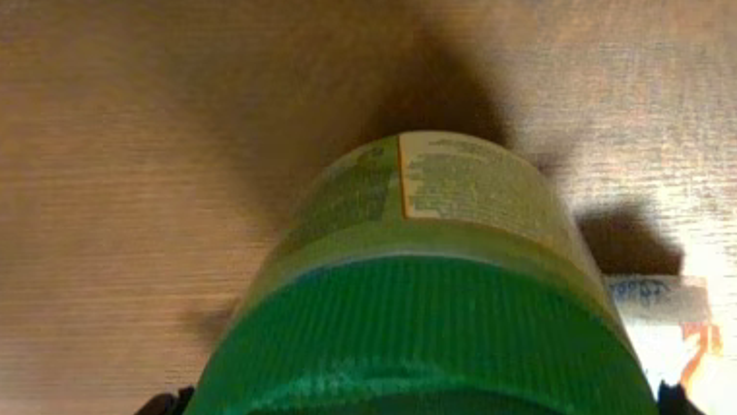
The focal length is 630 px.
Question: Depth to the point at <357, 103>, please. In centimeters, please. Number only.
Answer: 14.7

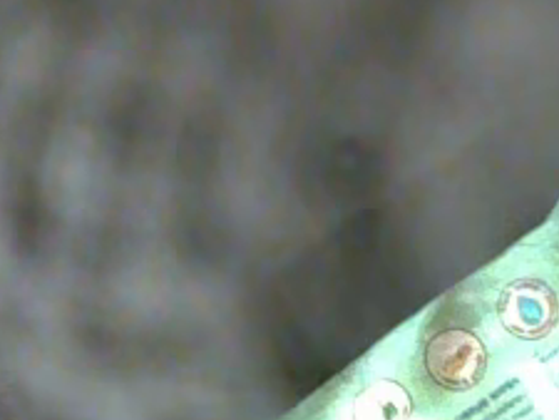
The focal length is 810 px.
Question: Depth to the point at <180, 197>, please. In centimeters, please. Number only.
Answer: 19.0

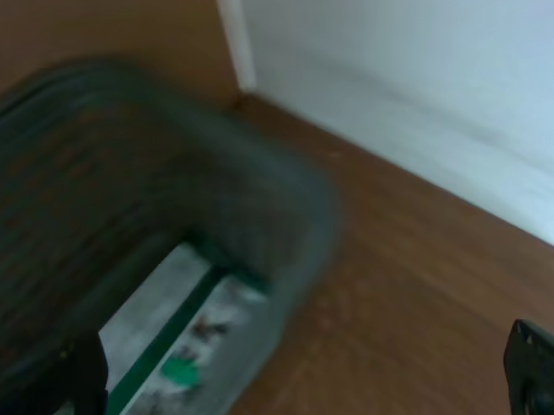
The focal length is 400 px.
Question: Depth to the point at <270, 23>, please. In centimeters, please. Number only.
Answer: 60.0

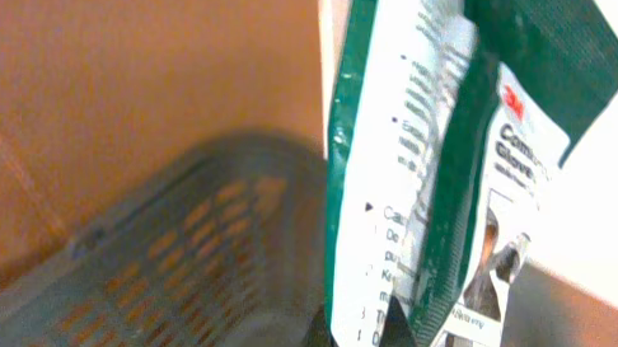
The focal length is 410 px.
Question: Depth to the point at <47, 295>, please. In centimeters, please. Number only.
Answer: 27.1

